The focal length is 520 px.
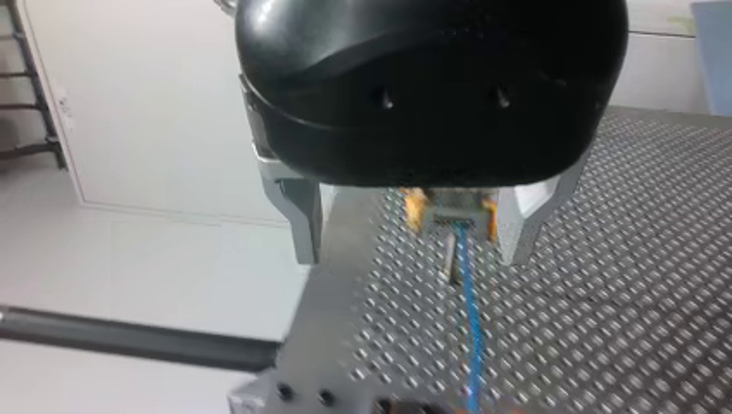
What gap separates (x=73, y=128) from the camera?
159.1 cm

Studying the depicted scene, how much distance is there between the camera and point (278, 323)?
4.467 ft

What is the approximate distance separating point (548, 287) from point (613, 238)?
12.8 centimetres

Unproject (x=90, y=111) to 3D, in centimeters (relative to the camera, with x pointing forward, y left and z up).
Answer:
(155.4, 82.9, 33.1)

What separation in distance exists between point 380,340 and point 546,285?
0.579 ft

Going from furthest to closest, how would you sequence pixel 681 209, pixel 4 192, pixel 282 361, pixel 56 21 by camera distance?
pixel 4 192, pixel 56 21, pixel 681 209, pixel 282 361

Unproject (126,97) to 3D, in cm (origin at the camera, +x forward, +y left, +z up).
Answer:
(151.8, 70.6, 36.3)

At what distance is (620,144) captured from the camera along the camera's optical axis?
771 mm

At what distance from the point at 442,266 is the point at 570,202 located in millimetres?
215

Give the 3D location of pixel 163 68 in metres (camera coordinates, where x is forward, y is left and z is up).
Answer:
(1.457, 0.577, 0.430)

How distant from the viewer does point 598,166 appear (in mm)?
707

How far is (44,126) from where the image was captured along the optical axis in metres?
1.842

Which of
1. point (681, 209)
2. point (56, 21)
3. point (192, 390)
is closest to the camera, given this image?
point (681, 209)

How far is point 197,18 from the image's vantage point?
137.0cm

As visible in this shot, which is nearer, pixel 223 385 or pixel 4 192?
pixel 223 385

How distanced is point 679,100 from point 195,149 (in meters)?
1.334

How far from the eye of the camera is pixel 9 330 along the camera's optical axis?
0.455m

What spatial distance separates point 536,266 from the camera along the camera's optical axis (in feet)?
1.704

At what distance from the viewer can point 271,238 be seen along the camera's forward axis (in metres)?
1.656

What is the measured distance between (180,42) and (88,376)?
0.873 metres

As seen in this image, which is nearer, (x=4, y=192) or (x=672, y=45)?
(x=672, y=45)

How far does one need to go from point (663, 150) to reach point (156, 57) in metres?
1.269

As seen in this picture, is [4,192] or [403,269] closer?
[403,269]
